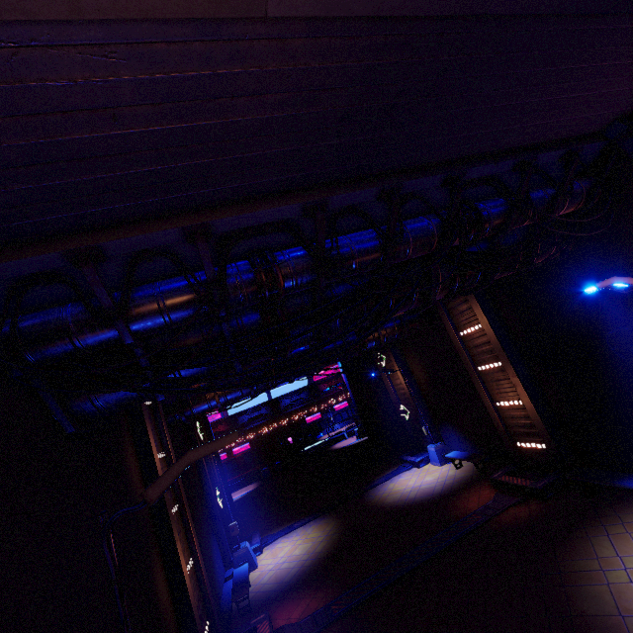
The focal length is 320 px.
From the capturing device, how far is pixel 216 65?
2.96m

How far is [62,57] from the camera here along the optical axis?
8.18 feet

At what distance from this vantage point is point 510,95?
16.3 ft

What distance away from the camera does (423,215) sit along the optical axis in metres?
7.68

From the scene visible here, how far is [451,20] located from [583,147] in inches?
239

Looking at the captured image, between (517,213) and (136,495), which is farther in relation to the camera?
(136,495)

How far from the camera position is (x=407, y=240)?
6.74 meters

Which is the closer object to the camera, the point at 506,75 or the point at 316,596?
the point at 506,75

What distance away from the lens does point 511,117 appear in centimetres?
553

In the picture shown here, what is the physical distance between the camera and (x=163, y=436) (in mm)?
10945

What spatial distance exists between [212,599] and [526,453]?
1284 centimetres

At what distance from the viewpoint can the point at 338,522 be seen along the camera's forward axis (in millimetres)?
15875

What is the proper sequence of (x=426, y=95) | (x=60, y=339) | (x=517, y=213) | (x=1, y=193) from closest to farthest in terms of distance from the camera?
1. (x=1, y=193)
2. (x=426, y=95)
3. (x=60, y=339)
4. (x=517, y=213)

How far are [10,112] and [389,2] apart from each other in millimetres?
3515

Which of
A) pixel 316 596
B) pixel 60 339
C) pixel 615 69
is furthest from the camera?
pixel 316 596

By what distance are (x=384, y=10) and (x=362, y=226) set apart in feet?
13.3

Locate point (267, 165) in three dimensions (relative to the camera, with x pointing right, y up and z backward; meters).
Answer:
(-0.68, 2.10, -4.40)

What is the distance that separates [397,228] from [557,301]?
770 centimetres

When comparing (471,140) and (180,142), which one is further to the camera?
(471,140)

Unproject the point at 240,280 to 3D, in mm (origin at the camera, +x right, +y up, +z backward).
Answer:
(-1350, 644, -5648)

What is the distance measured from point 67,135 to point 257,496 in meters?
30.9

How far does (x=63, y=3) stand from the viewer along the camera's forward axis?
2.18 meters

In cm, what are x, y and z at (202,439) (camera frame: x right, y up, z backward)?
(-667, -719, -1848)
